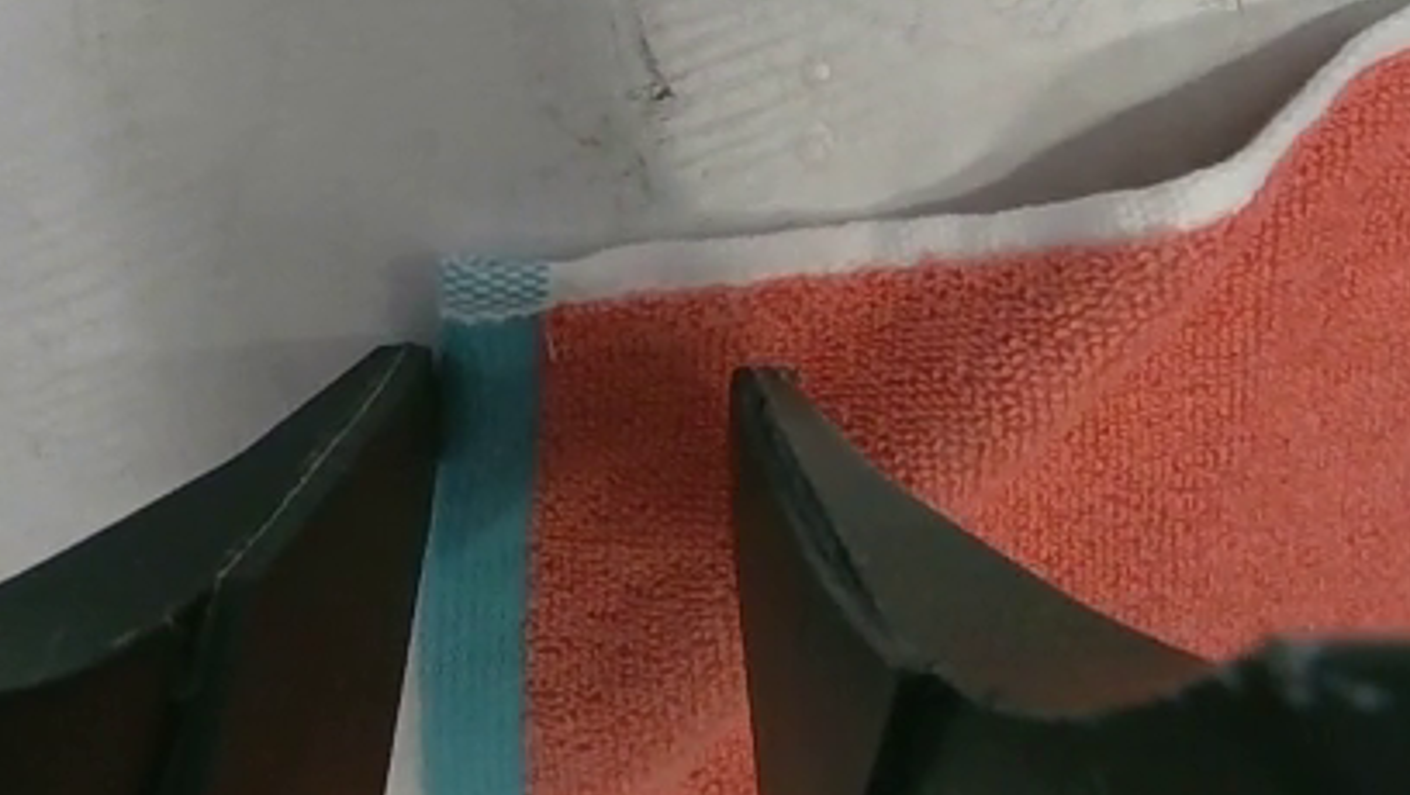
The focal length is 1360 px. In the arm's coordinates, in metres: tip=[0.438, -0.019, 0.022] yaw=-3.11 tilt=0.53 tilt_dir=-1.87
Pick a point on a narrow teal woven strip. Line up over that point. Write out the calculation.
Narrow teal woven strip: pixel (495, 302)
Going straight down, the gripper lands at: (572, 376)
Offset right in the image ≈ -0.009 m
Offset up in the image ≈ 0.009 m
Image right, in the arm's axes = (cos(yaw), sin(yaw)) = (cos(-3.11), sin(-3.11)) = (-1.000, -0.032)
Image up, in the arm's axes = (-sin(yaw), cos(yaw)) = (0.032, -1.000)
Move = offset right * image right + offset up * image up = -0.009 * (-1.000, -0.032) + 0.009 * (0.032, -1.000) = (0.009, -0.009) m
Target = tip + move = (0.438, -0.019) + (0.009, -0.009) = (0.447, -0.028) m
Distance to move = sqrt(0.009^2 + (-0.009)^2) = 0.013 m
Lined up before the move (within 0.02 m)? 0.013 < 0.02, so yes
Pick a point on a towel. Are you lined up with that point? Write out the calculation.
Towel: pixel (1394, 371)
Going straight down, the gripper lands at: (572, 376)
Offset right in the image ≈ 0.109 m
Offset up in the image ≈ -0.011 m
Image right, in the arm's axes = (cos(yaw), sin(yaw)) = (cos(-3.11), sin(-3.11)) = (-1.000, -0.032)
Image up, in the arm's axes = (-sin(yaw), cos(yaw)) = (0.032, -1.000)
Move = offset right * image right + offset up * image up = 0.109 * (-1.000, -0.032) + (-0.011) * (0.032, -1.000) = (-0.109, 0.008) m
Target = tip + move = (0.438, -0.019) + (-0.109, 0.008) = (0.329, -0.011) m
Distance to move = sqrt((-0.109)^2 + 0.008^2) = 0.109 m
Lined up (within 0.02 m)? 0.109 >= 0.02, so no
